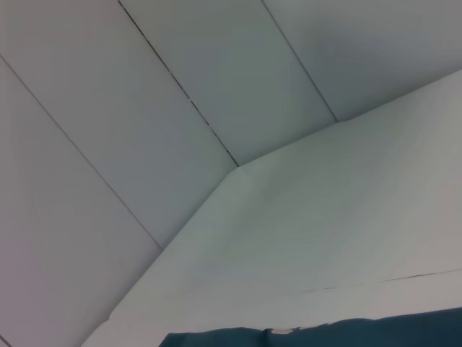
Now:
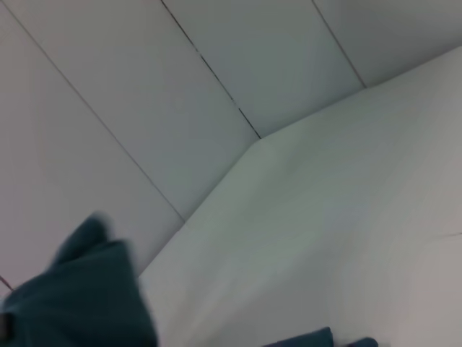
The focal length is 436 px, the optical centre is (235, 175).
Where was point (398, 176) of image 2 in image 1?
[363, 214]
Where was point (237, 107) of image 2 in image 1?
[216, 136]
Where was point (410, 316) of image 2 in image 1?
out of view
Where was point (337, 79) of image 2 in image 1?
[311, 112]
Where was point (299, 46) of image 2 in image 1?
[274, 81]
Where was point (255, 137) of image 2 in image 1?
[233, 165]
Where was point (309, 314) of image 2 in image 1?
out of view
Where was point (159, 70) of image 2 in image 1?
[139, 101]
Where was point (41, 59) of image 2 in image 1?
[22, 91]
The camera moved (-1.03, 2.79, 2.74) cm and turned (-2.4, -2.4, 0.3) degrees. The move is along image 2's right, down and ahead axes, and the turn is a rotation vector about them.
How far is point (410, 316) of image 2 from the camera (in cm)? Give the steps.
In image 1: out of view, so can't triangulate
Depth by eye ≈ 38.4 cm
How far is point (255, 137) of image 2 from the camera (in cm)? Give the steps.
In image 1: (233, 165)
Lens distortion: small
Without the rotation = (233, 165) rotated by (2.4, 2.4, -0.3) degrees = (251, 147)
Shift in y = 147 - 137 = 10 px
Pixels from centre = 147 - 175 = -28 px
Depth = (focal length · move down - pixels from centre · move ahead) / shift = (436 · 2.79 - (-28) · 2.74) / 10 = (1216.44 - (-76.72)) / 10 = 1293.16 / 10 = 129.3 cm
